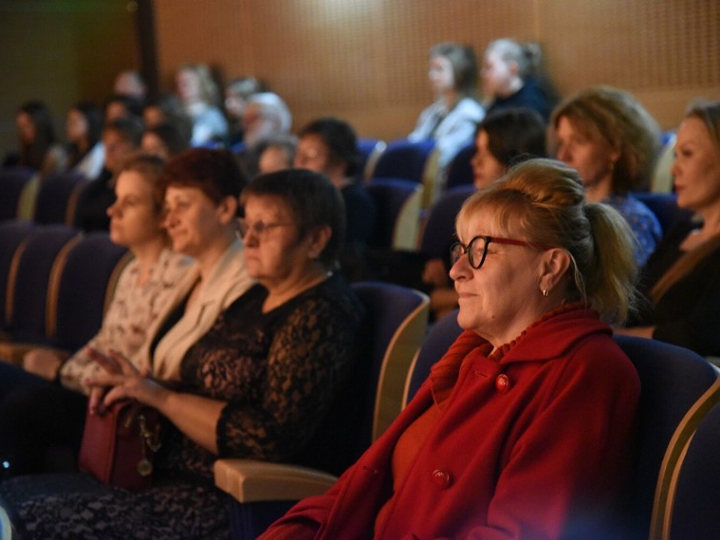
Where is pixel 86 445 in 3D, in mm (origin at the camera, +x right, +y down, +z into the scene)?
(-697, 448, 2651)

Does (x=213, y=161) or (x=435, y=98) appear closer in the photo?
(x=213, y=161)

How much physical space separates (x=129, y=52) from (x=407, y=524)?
371 inches

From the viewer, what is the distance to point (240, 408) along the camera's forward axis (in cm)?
234

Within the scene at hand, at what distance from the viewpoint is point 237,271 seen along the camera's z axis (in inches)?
110

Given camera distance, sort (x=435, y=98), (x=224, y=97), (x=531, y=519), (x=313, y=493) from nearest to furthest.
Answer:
(x=531, y=519)
(x=313, y=493)
(x=435, y=98)
(x=224, y=97)

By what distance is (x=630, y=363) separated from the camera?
64.4 inches

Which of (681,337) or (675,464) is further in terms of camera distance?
(681,337)

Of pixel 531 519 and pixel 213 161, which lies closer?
pixel 531 519

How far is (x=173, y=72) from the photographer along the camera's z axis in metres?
9.77

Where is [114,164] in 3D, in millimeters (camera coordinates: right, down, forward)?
(-1337, -573, 5654)

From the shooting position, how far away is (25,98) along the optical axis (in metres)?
10.8

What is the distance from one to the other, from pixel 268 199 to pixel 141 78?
7424mm

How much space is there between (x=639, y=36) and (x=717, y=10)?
52 centimetres

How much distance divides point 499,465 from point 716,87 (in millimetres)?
4566

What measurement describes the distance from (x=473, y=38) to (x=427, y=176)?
168 centimetres

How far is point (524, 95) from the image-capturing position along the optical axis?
6.22 meters

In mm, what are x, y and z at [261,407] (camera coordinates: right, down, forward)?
(-224, 312, 2358)

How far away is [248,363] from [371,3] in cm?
578

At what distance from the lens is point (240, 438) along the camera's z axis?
7.55 feet

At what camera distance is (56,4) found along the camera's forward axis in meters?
10.7

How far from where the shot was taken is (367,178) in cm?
622

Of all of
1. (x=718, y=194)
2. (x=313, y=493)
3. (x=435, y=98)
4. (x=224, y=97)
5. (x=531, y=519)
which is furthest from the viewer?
(x=224, y=97)
